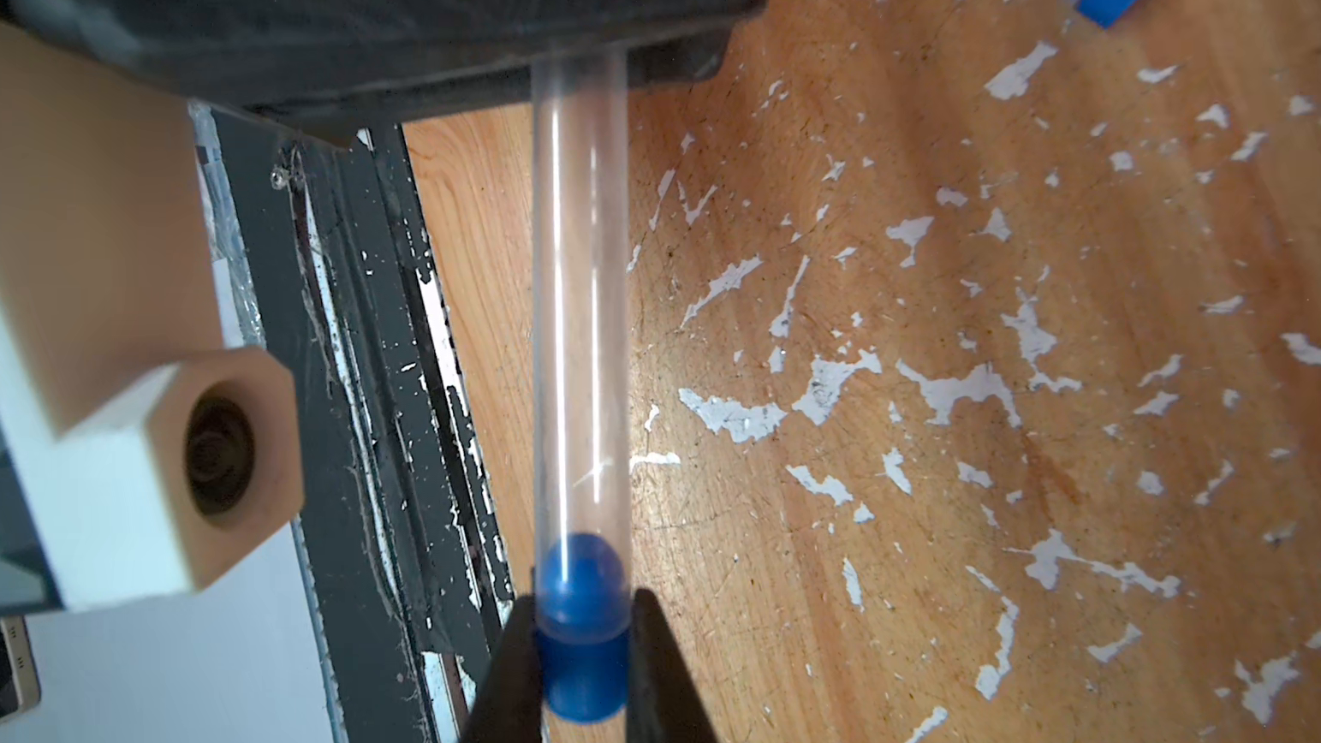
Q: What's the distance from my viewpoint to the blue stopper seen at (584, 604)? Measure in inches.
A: It's about 3.3 in away.
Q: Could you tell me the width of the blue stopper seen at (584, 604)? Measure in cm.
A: It measures about 1.3 cm.
